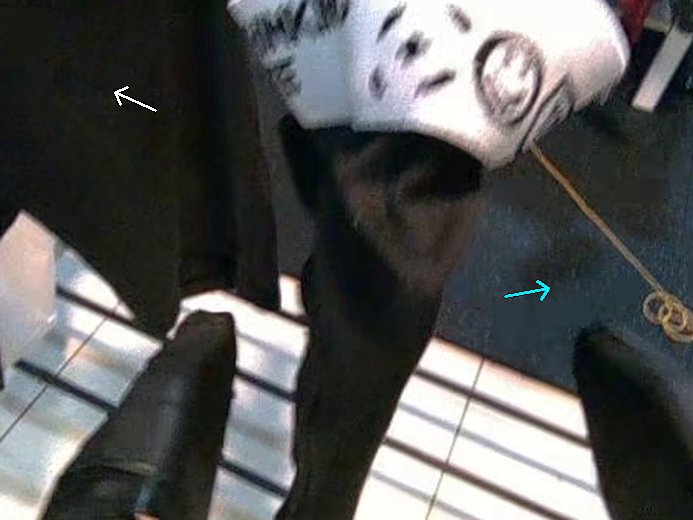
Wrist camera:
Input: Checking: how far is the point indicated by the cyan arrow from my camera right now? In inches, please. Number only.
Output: 39.6
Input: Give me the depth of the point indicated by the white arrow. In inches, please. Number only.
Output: 15.3
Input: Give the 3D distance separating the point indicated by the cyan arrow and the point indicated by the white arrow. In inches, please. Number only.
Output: 31.2
